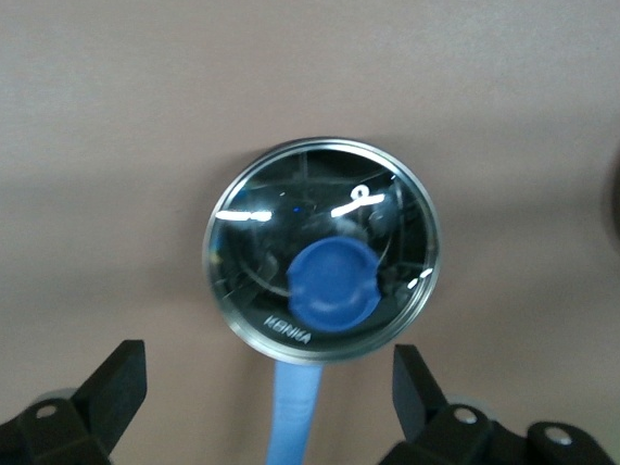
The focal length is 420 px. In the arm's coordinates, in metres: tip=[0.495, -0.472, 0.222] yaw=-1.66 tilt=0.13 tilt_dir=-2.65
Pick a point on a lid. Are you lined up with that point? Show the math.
Lid: at (271, 259)
Spot straight below the gripper: (267, 254)
Offset right in the picture ≈ 0.003 m
Offset up in the picture ≈ -0.004 m
Picture right, in the arm's axes = (cos(yaw), sin(yaw)) = (cos(-1.66), sin(-1.66)) = (-0.089, -0.996)
Picture up, in the arm's axes = (-sin(yaw), cos(yaw)) = (0.996, -0.089)
Move = offset right × picture right + offset up × picture up = 0.003 × (-0.089, -0.996) + (-0.004) × (0.996, -0.089) = (-0.004, -0.003) m
New position = tip + move = (0.495, -0.472) + (-0.004, -0.003) = (0.491, -0.475) m
Length of the move = √((-0.004)² + (-0.003)²) = 0.005 m
Lined up (within 0.02 m)? 0.005 < 0.02, so yes
